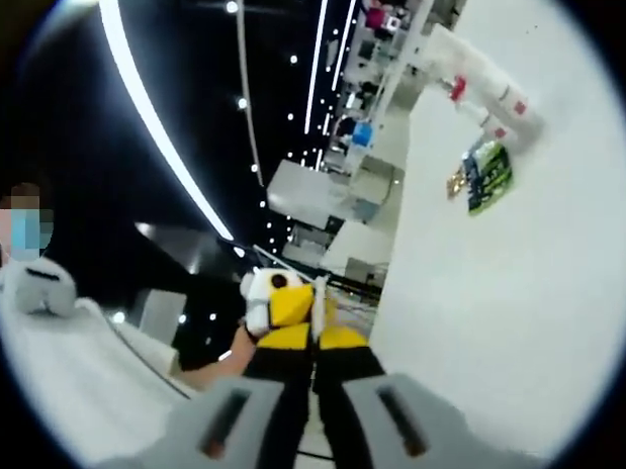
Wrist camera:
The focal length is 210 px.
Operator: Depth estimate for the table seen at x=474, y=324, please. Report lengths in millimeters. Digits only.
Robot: 194
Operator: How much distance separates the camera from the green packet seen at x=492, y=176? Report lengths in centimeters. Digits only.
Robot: 23.4
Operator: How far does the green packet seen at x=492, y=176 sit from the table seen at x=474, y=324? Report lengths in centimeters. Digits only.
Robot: 22.3
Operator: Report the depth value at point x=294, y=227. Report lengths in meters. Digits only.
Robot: 5.338
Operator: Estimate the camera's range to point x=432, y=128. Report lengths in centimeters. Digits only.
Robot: 54.8
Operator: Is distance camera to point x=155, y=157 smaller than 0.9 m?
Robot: no
